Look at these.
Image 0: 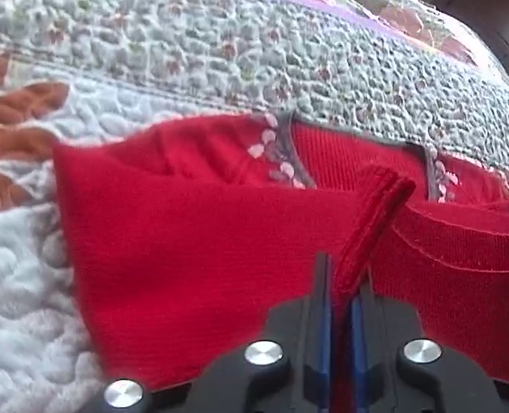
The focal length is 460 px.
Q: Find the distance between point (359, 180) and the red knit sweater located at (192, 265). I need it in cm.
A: 18
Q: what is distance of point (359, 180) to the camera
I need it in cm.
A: 38
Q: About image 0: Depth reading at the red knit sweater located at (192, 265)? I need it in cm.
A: 26
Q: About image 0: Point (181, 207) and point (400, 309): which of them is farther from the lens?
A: point (181, 207)
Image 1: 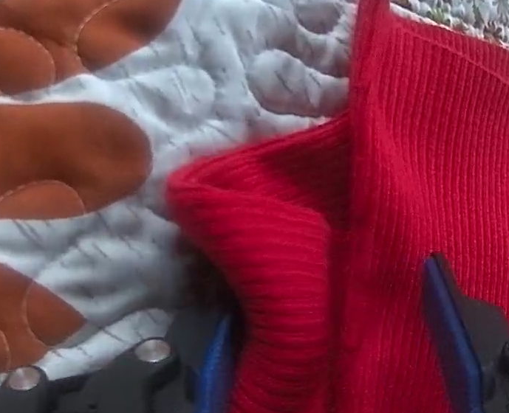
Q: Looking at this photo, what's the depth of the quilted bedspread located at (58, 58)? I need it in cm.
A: 10
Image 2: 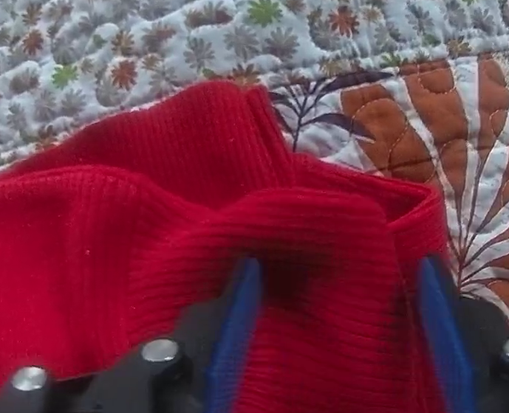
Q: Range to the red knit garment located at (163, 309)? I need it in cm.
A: 13
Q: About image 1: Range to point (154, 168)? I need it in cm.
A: 11
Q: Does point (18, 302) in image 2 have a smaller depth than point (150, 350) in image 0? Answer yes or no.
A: yes
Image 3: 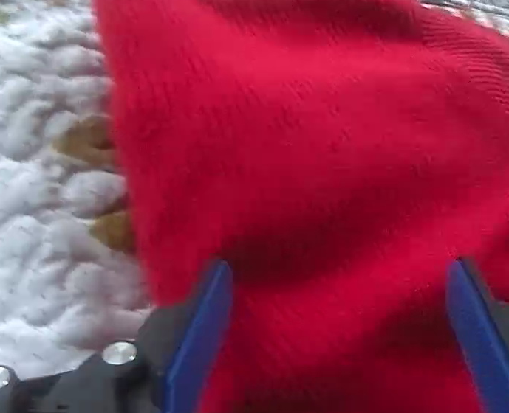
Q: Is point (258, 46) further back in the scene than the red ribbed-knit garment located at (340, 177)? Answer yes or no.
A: yes
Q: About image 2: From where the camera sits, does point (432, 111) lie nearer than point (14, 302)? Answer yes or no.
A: no
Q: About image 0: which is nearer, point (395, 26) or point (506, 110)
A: point (506, 110)
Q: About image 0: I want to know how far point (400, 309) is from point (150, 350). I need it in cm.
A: 16
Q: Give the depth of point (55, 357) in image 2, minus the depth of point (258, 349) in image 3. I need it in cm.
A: 2
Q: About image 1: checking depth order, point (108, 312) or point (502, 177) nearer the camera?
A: point (108, 312)
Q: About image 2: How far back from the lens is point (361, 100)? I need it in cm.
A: 18
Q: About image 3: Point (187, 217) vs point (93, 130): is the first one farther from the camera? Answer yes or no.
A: no
